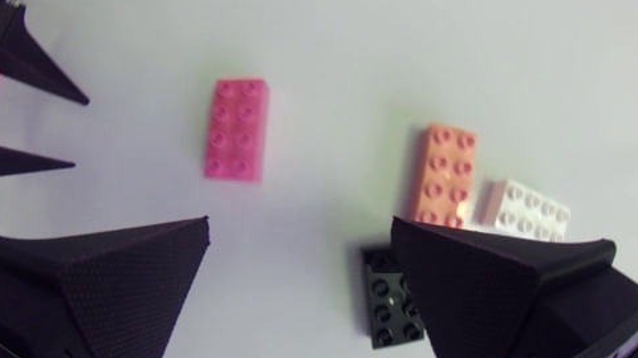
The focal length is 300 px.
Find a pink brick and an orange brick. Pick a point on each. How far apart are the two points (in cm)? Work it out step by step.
Pink brick: pixel (240, 101), depth ≈ 17.6 cm
Orange brick: pixel (446, 163), depth ≈ 15.6 cm
Difference across the image ≈ 12.2 cm
Depth difference = 17.6 - 15.6 = 2.0 cm
Total distance = sqrt(difference across the image^2 + depth difference^2) = sqrt(12.2^2 + 2.0^2) = 12.4 cm
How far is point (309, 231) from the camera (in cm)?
17.7
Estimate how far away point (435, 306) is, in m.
0.077
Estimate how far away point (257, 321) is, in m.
0.168
